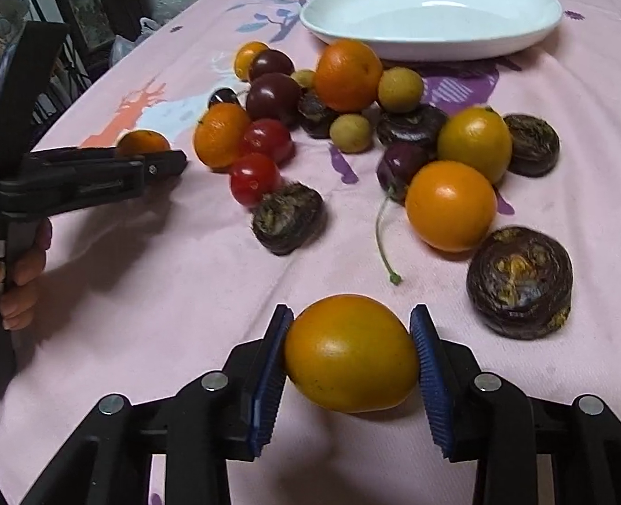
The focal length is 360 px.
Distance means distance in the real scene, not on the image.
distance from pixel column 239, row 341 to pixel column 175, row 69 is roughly 37cm
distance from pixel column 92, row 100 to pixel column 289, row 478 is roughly 53cm
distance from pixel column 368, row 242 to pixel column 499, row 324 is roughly 7cm
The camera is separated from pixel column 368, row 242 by 17cm.
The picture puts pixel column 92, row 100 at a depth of 42cm.
